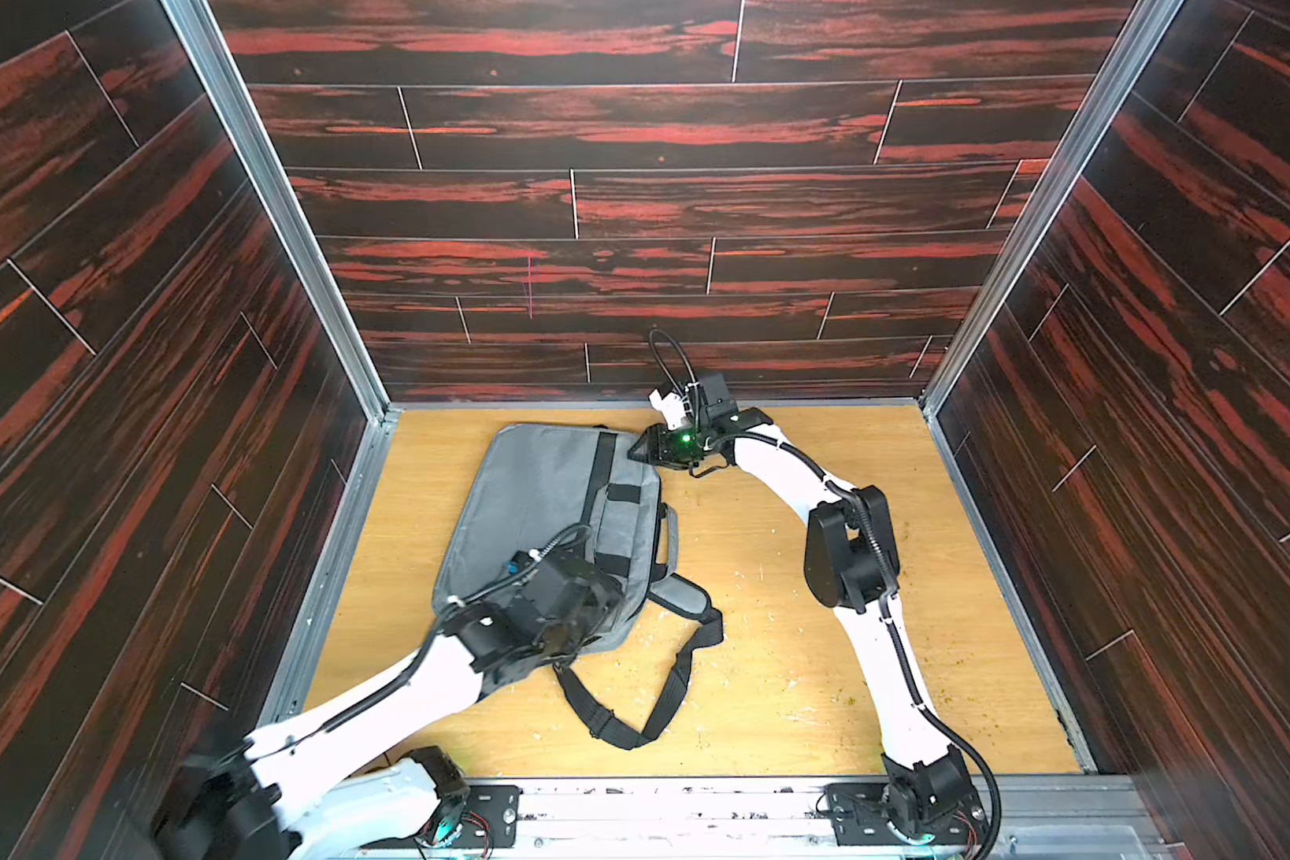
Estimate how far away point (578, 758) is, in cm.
80.7
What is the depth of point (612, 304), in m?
1.045
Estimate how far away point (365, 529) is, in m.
1.044
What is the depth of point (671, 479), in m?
1.100
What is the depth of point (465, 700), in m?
0.530
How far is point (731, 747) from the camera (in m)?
0.814
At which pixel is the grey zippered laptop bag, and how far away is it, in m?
(507, 484), 1.032 m
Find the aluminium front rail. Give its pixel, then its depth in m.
(601, 829), 0.751 m
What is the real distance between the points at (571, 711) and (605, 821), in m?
0.143
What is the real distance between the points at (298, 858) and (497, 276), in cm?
83.8
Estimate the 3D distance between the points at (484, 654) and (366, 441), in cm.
83.5
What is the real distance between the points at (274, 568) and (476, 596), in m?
0.488
